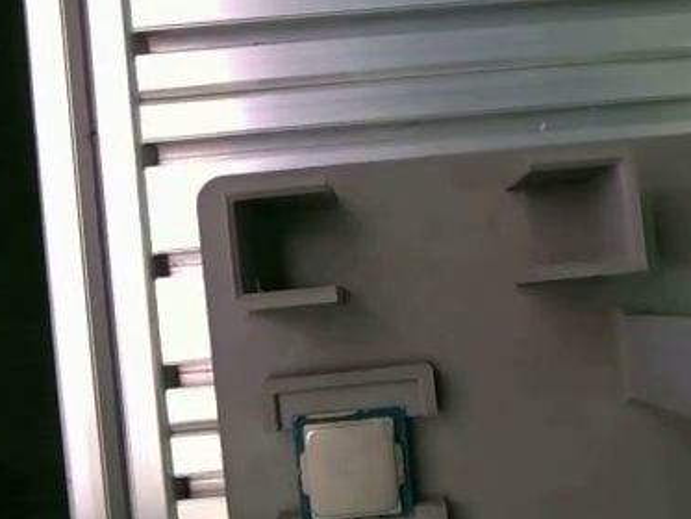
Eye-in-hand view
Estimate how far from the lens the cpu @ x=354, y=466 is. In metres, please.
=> 0.239 metres.
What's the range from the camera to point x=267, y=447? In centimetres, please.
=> 25.4 centimetres.
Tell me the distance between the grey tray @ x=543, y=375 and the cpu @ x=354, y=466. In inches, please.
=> 2.9 inches.
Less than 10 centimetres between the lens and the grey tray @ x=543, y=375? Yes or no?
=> No.
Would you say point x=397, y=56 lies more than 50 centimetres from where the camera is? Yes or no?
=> No.
